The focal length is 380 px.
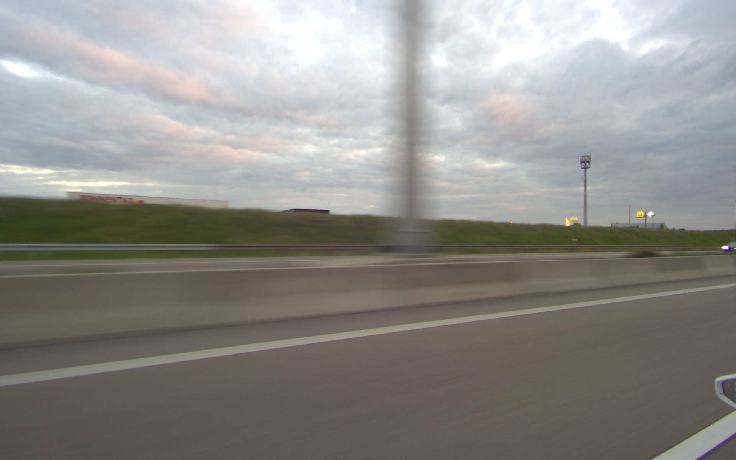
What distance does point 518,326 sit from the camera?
638cm

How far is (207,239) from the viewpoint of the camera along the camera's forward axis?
1027 inches

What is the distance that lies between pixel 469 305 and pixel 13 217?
27360 millimetres

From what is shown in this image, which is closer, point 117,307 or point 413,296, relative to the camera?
point 117,307

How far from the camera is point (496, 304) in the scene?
8.16 metres

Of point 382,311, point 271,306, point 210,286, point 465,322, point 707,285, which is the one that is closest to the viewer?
point 210,286

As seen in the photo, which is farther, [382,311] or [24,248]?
[24,248]

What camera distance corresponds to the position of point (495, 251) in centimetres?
3460

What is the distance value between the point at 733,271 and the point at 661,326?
13.8m

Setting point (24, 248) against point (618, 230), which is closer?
point (24, 248)

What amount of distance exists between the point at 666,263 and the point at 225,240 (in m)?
24.7

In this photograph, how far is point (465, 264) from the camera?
8.75 meters

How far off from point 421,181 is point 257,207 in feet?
84.2

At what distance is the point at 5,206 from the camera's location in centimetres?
2285

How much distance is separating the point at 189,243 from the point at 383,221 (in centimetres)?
1806

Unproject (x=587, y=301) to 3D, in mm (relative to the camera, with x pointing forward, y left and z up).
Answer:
(8995, -5163, -1574)

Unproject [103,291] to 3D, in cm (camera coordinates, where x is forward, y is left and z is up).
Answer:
(501, 355, -74)

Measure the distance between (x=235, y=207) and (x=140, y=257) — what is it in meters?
9.58

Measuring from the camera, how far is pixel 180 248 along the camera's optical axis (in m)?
21.5

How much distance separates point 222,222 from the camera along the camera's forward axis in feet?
93.4

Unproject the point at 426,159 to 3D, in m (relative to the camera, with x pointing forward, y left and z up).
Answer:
(8.97, -1.31, 1.68)

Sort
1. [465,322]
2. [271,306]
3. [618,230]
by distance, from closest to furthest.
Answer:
[271,306], [465,322], [618,230]

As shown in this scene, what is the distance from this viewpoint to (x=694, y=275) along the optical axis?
46.2 ft
